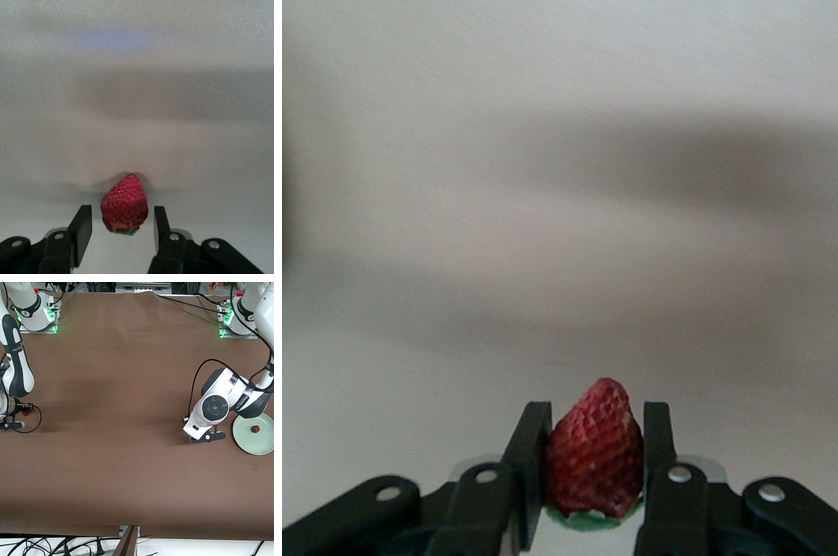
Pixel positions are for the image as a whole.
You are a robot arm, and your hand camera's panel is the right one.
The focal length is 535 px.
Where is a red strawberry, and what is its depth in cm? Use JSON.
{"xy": [593, 463], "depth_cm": 13.4}
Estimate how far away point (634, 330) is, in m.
0.228
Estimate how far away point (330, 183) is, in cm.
22.6
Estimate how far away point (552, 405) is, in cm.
24.7
